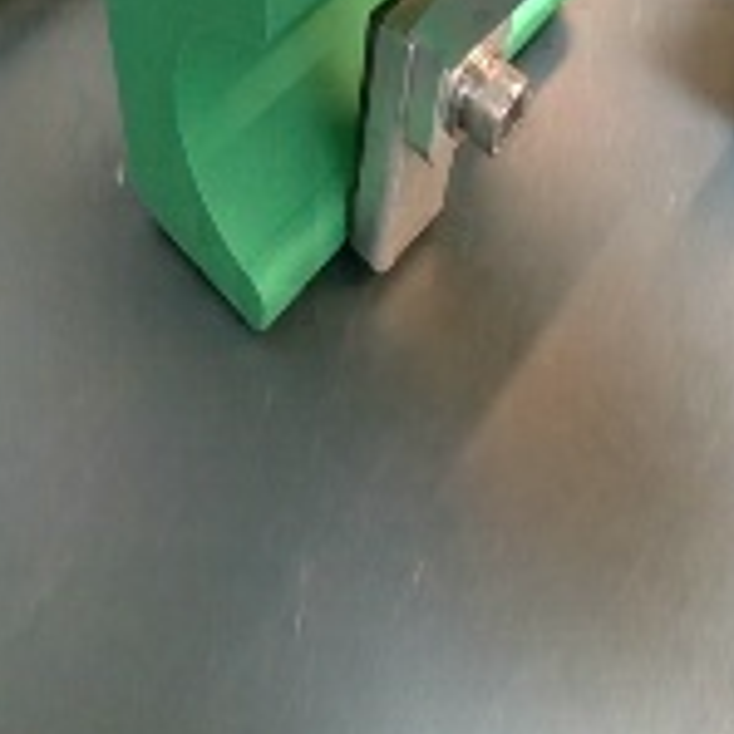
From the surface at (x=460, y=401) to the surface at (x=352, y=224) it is 3.0 centimeters.
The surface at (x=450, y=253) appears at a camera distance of 14.8 centimeters.
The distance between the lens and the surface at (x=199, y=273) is 13.9 centimeters.
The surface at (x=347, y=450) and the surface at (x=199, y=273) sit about 3.7 centimeters from each other.
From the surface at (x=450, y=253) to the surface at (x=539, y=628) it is 5.3 centimeters.
